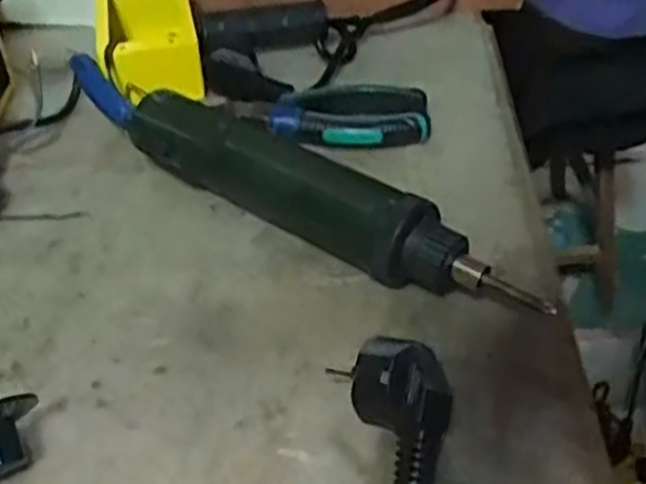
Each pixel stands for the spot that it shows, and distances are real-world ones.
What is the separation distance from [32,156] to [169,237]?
11.9 cm

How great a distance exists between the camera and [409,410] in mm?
299

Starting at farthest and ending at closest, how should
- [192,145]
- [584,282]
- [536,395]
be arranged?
[584,282]
[192,145]
[536,395]

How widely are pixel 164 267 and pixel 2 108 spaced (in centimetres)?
18.8

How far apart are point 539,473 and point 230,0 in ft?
1.38

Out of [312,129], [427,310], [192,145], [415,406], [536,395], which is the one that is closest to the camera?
[415,406]

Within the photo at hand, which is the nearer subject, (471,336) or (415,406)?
(415,406)

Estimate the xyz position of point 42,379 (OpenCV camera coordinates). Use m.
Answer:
(-0.123, 0.060, 0.351)

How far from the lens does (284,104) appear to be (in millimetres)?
472

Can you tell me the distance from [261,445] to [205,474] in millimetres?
25

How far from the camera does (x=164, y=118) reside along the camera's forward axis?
43.0 cm

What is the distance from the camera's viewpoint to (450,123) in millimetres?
471

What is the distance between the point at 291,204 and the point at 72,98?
0.19 meters

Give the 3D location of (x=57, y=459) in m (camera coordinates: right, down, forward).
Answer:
(-0.106, 0.087, 0.322)

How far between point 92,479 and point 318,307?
124mm

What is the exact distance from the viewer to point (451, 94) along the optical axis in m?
0.48

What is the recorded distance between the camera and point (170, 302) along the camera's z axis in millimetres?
386

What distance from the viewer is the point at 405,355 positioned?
0.30 m

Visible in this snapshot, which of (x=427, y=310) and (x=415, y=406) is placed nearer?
(x=415, y=406)

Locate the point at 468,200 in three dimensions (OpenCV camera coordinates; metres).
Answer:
(0.077, -0.022, 0.428)

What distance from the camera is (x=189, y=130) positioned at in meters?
0.42

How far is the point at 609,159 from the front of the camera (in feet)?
4.58

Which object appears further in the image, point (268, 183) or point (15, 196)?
point (15, 196)
